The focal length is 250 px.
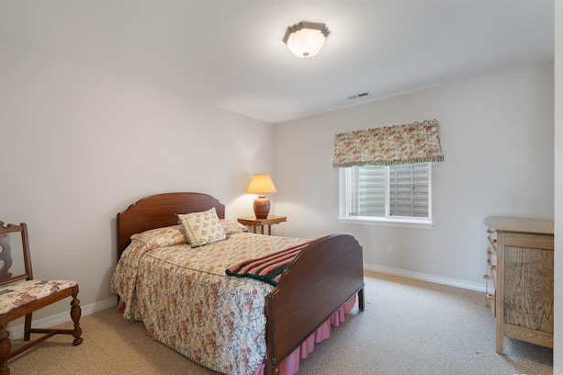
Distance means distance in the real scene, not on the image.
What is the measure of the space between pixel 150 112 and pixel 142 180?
2.57 ft

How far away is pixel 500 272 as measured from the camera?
5.76 feet

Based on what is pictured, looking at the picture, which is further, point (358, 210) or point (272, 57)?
point (358, 210)

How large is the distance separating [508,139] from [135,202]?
4.00 m

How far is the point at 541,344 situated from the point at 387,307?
3.48 feet

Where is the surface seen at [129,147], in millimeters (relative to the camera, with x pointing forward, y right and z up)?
(2663, -1631, 426)

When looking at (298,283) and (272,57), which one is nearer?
(298,283)

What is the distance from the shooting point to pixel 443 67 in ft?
8.37

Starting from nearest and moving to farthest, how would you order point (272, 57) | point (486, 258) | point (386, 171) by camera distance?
point (272, 57) → point (486, 258) → point (386, 171)

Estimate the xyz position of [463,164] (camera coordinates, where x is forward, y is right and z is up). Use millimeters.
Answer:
(2879, 2065, 254)

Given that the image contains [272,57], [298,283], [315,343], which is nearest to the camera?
[298,283]

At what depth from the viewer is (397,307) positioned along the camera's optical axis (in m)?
2.46

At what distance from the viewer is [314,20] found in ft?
5.94

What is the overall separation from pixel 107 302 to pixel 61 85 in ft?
6.97

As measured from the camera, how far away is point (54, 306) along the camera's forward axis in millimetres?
2184

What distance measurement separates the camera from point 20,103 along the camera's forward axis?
204 cm

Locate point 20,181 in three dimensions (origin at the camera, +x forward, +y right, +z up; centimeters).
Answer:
(203, -214, 5)

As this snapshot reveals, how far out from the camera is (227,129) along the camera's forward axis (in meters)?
3.74

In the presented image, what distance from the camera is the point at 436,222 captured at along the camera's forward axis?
305cm

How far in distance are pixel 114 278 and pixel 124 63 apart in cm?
207

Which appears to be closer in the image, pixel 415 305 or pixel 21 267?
pixel 21 267

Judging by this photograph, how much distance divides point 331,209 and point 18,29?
371 centimetres

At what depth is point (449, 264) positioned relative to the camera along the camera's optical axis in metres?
2.96
